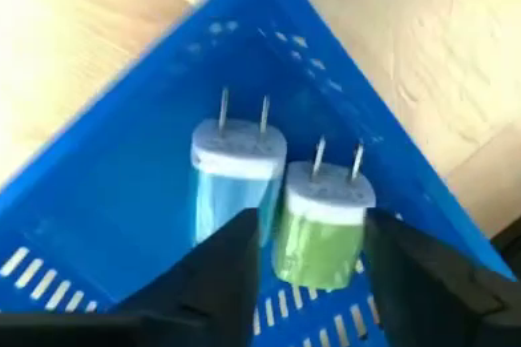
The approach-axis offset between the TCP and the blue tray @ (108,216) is 5.7 cm.
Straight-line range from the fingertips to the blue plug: 3.2 cm.
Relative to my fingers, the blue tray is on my left.
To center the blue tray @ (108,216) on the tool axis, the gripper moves 7.5 cm to the left and 2.9 cm down.
